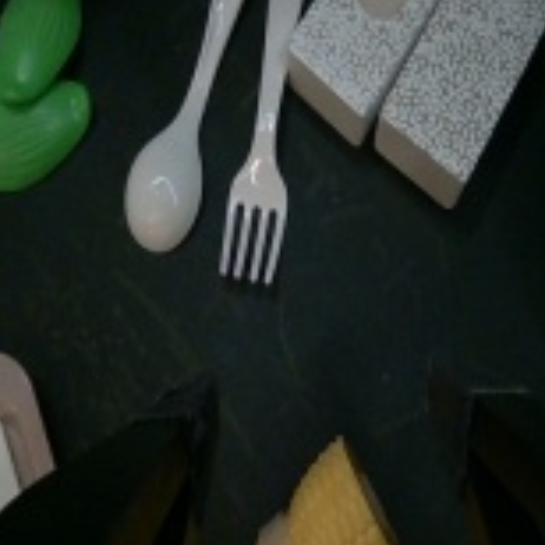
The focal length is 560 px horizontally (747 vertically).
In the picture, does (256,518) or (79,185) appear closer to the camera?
(256,518)

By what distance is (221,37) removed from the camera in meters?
0.236

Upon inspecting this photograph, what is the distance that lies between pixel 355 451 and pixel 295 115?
0.341ft

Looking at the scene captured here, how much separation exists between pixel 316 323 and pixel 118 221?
0.281 feet

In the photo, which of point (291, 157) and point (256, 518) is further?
point (291, 157)

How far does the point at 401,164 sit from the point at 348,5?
0.165 ft

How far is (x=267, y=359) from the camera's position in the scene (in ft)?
0.680

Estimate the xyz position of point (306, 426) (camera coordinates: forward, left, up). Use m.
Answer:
(0.200, -0.012, -0.042)

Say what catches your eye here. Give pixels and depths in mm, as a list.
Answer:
- fork (267, 139): 222 mm
- white spoon (178, 139): 223 mm

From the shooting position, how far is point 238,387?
20.6 cm

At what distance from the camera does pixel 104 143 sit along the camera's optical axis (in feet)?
0.771

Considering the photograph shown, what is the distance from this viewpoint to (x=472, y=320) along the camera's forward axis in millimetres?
204

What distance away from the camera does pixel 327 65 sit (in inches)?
8.40

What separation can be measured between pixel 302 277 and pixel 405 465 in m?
0.065

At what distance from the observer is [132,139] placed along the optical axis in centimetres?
23.4

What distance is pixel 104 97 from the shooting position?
0.240m

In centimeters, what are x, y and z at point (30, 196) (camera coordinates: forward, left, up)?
(23.2, 9.9, 2.3)
